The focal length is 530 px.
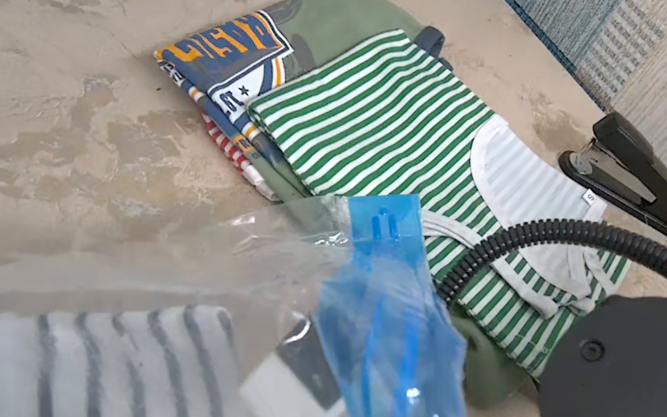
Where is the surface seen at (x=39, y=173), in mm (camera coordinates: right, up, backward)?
(-164, 15, -360)

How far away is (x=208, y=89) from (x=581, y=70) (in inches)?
19.92

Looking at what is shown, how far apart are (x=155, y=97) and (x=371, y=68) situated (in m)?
0.16

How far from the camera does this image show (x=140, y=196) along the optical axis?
36.7 centimetres

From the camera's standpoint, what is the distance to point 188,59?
40.4 centimetres

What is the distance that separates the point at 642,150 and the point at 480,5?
283 mm

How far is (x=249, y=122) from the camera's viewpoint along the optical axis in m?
0.39

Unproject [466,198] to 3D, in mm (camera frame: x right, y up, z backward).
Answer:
(100, 7, -393)

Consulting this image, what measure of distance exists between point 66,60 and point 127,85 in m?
0.04

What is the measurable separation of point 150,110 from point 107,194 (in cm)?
7.5

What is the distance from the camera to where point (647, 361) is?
119 mm

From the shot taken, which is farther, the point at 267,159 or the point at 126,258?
the point at 267,159

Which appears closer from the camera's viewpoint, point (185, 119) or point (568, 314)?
point (568, 314)

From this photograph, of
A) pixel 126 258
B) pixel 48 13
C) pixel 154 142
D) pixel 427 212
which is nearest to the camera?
pixel 126 258

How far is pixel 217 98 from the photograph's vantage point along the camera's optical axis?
393 mm

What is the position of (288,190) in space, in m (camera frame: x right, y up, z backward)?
(-0.026, 0.009, -0.381)

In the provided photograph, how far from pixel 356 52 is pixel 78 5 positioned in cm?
19.8

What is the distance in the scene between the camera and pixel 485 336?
32.2 centimetres

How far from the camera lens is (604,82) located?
0.66m

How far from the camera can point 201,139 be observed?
409mm

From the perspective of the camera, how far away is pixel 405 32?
1.667 ft

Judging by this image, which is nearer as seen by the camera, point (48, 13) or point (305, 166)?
point (305, 166)

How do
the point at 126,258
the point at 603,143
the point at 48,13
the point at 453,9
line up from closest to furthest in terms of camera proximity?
1. the point at 126,258
2. the point at 48,13
3. the point at 603,143
4. the point at 453,9
